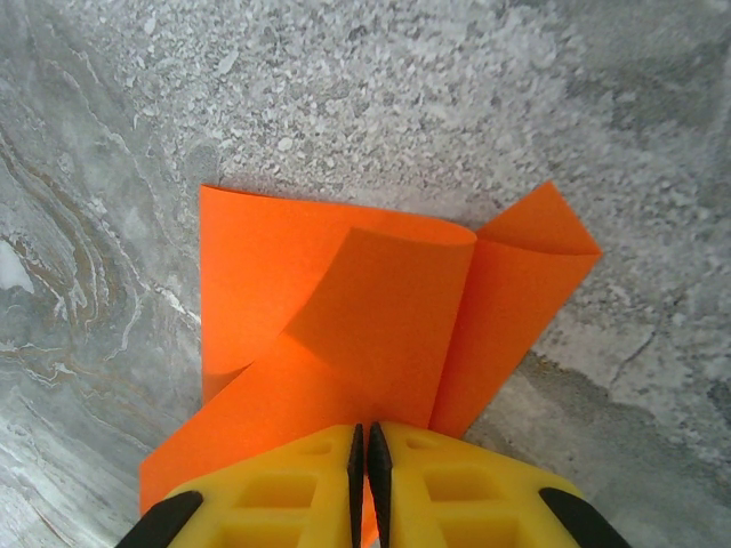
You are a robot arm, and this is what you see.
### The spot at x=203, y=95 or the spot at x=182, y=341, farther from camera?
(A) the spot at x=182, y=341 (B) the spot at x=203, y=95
(A) the spot at x=182, y=341

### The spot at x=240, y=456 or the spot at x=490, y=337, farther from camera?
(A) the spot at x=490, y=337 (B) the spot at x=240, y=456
(B) the spot at x=240, y=456

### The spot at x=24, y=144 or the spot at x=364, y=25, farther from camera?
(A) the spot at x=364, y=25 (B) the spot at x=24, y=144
(B) the spot at x=24, y=144

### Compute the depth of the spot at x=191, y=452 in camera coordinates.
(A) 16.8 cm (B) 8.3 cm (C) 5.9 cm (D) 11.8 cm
(D) 11.8 cm

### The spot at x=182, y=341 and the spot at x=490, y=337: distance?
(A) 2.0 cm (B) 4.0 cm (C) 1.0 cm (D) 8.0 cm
(D) 8.0 cm

